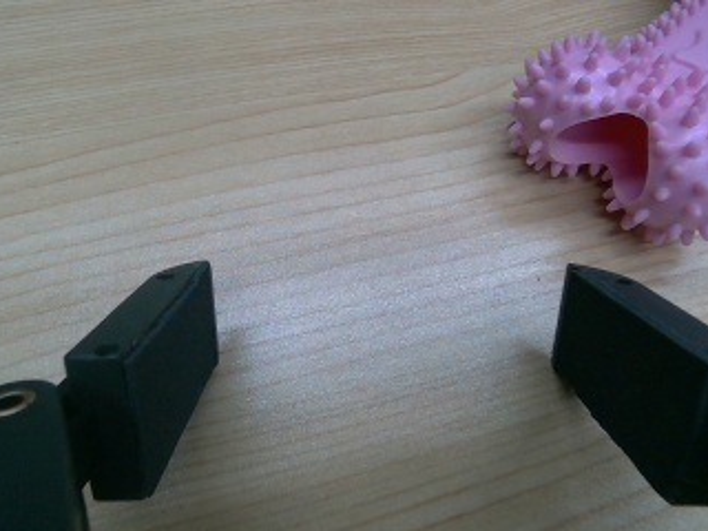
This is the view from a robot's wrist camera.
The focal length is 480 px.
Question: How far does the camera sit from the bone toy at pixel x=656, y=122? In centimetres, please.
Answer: 10.6 cm

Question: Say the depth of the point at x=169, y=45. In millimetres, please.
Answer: 155 mm

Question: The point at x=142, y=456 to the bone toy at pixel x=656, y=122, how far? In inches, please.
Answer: 4.6 in

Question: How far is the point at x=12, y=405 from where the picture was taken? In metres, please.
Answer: 0.060 m

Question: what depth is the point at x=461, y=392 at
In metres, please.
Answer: 0.106 m

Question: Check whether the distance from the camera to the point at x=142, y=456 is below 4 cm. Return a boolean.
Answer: false

